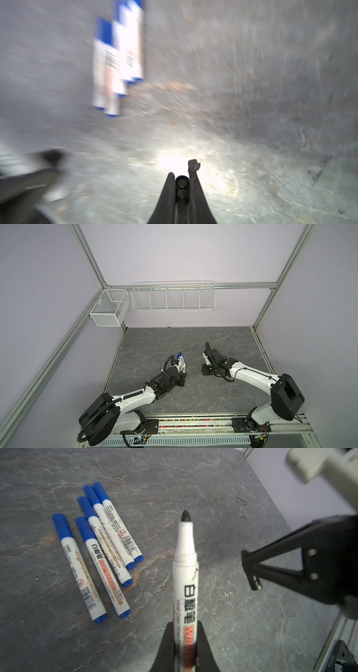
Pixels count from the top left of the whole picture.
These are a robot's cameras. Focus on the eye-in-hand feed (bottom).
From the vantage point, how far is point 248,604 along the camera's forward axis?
250 mm

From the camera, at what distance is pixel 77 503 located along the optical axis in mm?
186

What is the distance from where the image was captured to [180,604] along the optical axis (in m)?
0.06

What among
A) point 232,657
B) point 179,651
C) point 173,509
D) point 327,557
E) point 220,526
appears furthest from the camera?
point 220,526

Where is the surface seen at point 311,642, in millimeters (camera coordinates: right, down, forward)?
(296, 180, 287)

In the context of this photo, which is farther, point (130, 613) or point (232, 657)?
point (232, 657)

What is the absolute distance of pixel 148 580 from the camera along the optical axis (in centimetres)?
18.6

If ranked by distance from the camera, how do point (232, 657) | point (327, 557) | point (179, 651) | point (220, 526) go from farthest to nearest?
point (220, 526) → point (232, 657) → point (327, 557) → point (179, 651)

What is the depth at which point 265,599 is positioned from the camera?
0.28m

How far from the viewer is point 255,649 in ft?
0.72

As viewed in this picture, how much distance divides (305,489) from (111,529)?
0.65m

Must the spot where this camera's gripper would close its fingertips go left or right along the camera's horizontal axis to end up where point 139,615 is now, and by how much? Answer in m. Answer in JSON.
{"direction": "left", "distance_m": 0.054}

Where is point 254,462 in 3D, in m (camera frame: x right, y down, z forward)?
(0.343, -0.421, 0.591)

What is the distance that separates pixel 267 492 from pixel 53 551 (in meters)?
0.68

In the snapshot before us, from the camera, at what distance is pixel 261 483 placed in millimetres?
544

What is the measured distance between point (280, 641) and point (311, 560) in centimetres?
21.7

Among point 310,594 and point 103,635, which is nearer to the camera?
point 310,594

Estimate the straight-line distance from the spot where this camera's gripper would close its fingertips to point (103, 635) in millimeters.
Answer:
105

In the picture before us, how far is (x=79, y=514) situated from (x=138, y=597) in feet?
0.46

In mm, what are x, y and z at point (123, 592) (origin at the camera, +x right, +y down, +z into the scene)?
(-78, 43, 168)

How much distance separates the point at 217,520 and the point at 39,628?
13.00 inches

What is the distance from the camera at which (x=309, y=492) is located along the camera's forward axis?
45.6 cm

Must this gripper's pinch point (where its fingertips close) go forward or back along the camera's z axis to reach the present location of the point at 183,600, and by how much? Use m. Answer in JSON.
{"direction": "back", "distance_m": 0.034}

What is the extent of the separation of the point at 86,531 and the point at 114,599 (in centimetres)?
9.1

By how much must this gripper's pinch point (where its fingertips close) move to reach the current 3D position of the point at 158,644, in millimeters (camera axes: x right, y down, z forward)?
(-29, 52, 67)

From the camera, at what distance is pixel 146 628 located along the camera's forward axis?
163mm

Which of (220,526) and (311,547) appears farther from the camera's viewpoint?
(220,526)
